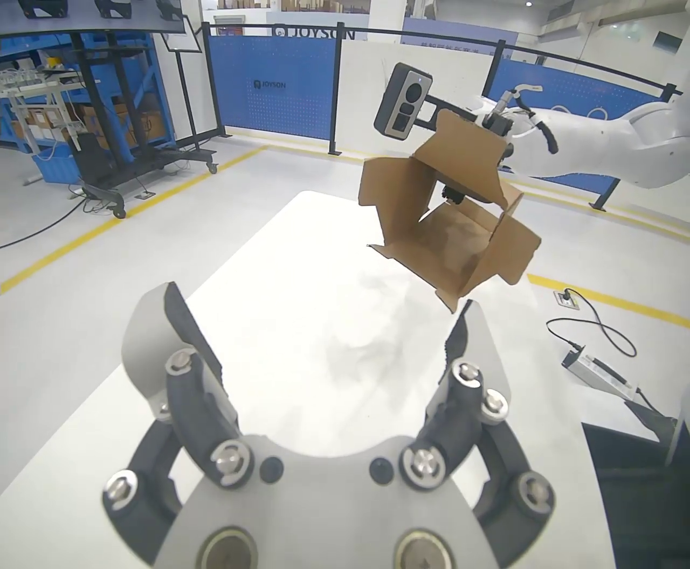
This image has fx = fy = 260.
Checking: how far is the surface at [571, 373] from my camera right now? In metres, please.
1.071 m.
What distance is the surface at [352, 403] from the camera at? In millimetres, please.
Its depth is about 311 mm.
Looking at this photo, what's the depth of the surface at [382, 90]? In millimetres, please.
Around 2542 mm.
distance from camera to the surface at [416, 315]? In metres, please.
The camera is 0.434 m from the surface at [416, 315].
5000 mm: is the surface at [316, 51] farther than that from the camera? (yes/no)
no
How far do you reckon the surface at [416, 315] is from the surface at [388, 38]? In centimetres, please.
They're about 309.2 cm apart.
